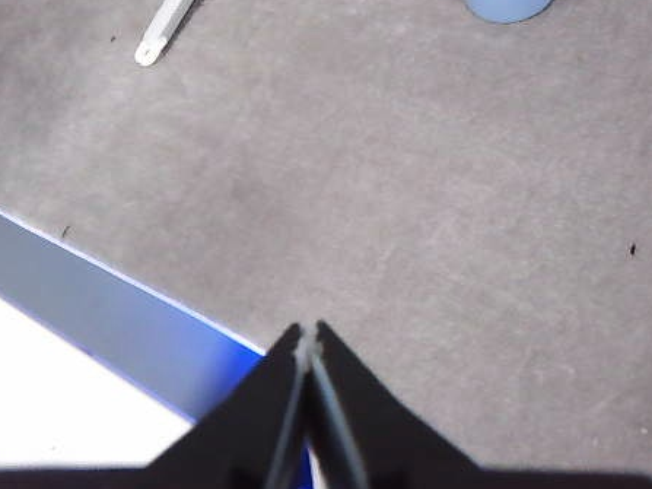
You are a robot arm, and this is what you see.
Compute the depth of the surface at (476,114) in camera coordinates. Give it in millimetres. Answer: approximately 382 mm
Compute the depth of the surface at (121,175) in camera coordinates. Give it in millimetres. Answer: approximately 447 mm
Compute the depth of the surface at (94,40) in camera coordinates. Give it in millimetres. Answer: approximately 500 mm
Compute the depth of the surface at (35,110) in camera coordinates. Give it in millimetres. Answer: approximately 493 mm
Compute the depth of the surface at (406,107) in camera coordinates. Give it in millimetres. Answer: approximately 398 mm
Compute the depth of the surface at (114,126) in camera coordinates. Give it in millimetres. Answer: approximately 464 mm
